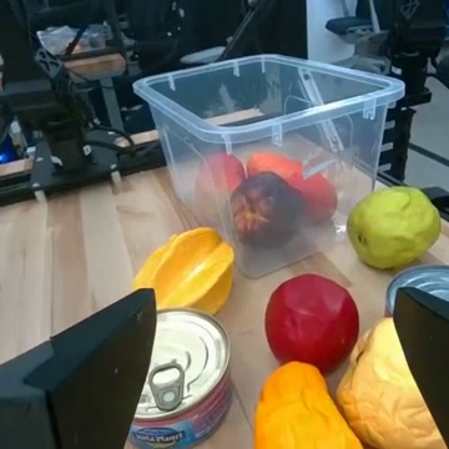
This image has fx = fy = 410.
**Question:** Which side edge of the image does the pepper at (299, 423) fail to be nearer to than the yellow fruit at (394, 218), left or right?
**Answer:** right

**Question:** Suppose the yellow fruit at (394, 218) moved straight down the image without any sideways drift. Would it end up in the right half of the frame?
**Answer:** yes

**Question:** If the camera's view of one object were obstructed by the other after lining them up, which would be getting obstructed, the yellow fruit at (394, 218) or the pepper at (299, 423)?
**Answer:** the yellow fruit

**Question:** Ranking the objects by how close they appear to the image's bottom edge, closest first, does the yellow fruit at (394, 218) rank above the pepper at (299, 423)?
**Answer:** no

